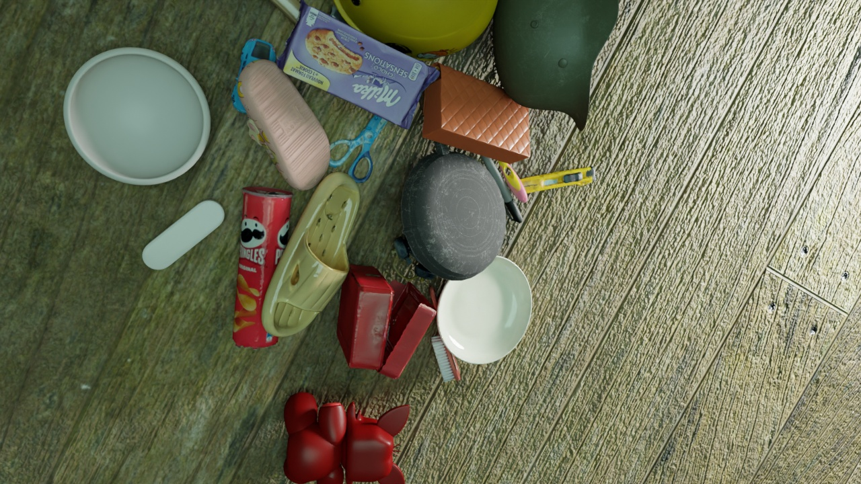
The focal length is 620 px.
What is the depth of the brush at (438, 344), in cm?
103.0
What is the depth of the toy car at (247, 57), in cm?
87.2
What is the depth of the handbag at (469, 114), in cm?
92.5
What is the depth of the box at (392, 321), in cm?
92.7
